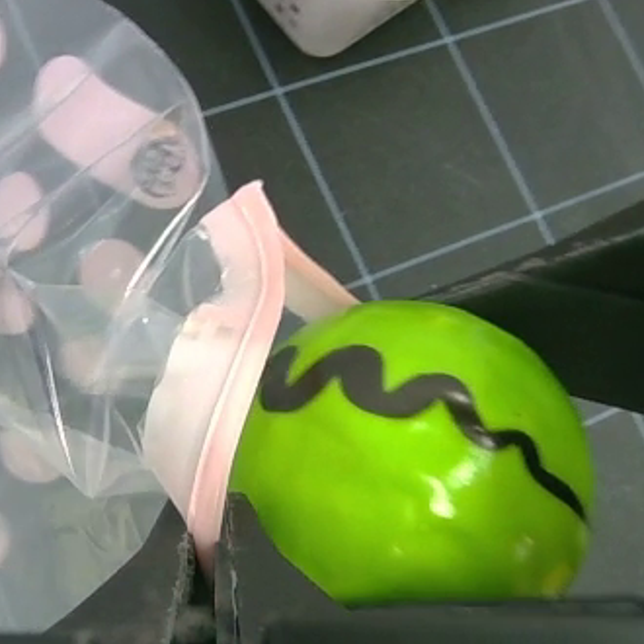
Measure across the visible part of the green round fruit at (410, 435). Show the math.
Actual size ~ 5.9 cm
Edge pixels: (406, 300), (416, 597)
Size in pixels = sqrt((416 - 406)**2 + (597 - 300)**2) = 297 px
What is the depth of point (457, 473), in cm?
13.3
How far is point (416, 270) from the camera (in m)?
0.380
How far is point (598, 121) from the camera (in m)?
0.416
